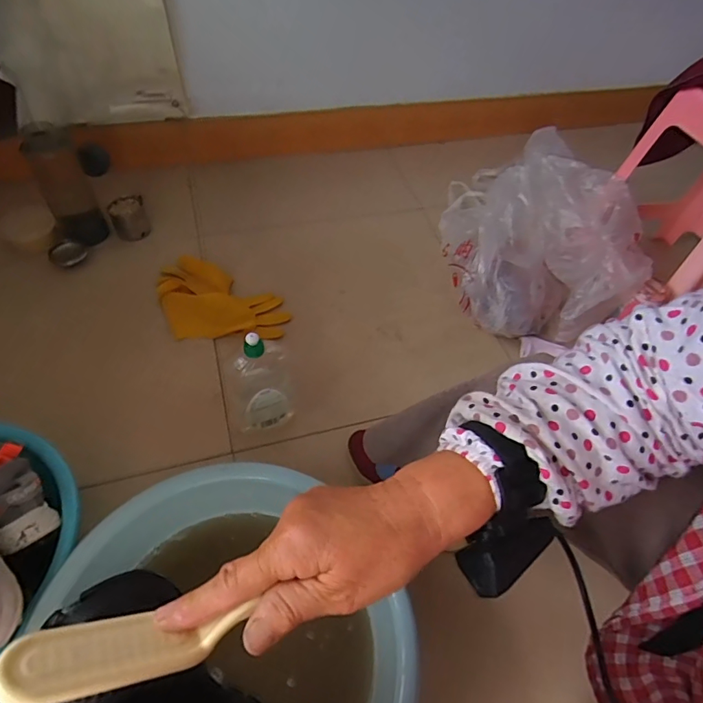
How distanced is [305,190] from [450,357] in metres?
0.805

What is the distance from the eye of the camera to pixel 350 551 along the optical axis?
255 millimetres

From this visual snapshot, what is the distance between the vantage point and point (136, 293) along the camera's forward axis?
125.2 cm

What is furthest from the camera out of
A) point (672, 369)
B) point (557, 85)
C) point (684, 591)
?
point (557, 85)

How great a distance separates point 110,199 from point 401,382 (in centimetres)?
89.5

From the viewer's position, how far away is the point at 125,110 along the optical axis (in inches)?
53.33

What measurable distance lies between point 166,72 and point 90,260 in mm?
563

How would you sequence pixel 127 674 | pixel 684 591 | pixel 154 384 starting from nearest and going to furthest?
pixel 127 674 → pixel 684 591 → pixel 154 384

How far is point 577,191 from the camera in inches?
40.77

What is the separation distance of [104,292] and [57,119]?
574mm

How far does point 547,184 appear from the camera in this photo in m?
1.072

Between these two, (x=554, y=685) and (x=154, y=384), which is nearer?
(x=554, y=685)

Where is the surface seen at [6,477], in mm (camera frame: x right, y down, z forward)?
(-434, 158, 588)

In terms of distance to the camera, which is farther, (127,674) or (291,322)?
(291,322)

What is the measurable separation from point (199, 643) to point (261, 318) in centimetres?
85.2

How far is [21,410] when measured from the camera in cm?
106.9

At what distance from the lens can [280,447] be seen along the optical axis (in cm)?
87.1

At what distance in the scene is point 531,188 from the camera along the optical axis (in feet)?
3.518

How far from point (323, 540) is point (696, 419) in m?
0.239

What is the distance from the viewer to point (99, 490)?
0.806 metres

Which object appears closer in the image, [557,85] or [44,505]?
[44,505]

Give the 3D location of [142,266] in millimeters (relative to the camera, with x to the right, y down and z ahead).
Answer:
(-555, -226, 1242)

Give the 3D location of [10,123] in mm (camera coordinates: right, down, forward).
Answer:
(-868, -581, 1190)
